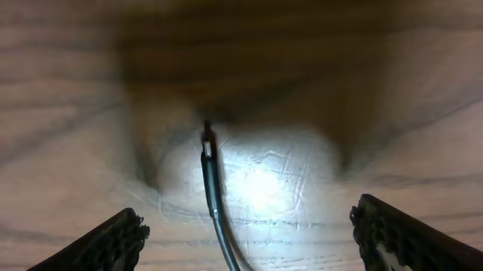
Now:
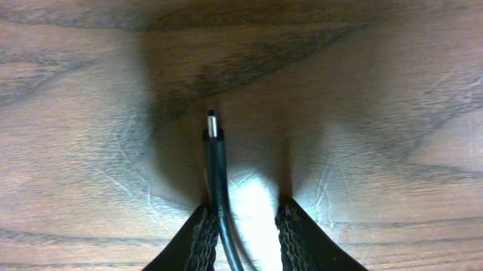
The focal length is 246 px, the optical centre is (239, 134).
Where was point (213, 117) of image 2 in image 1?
[207, 143]
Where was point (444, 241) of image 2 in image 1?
hidden
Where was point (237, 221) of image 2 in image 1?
[231, 224]
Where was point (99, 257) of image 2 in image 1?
hidden
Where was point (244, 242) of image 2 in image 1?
[238, 242]
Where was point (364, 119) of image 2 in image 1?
[325, 140]
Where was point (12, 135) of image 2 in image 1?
[56, 159]
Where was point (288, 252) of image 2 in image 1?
on the gripper
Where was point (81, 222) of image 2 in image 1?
hidden
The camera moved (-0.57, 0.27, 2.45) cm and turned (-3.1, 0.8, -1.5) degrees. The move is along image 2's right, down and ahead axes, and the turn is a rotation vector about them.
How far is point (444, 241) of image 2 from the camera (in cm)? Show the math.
Match in image 1: hidden, so can't triangulate
Depth by eye ≈ 10.3 cm
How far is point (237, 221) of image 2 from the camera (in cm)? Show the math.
Match in image 1: (231, 224)
Lens distortion: small
With the camera's turn undone = (231, 224) rotated by (3.1, -0.8, 1.5) degrees = (226, 209)
Disparity in y = 209 - 221 = -12 px
Pixels from centre = 209 - 134 = 75 px
Depth = (focal length * move down - pixels from centre * move ahead) / disparity = (246 * 0.27 - 75 * 2.45) / (-12) = (66.42 - 183.75) / (-12) = -117.33 / (-12) = 9.8 cm
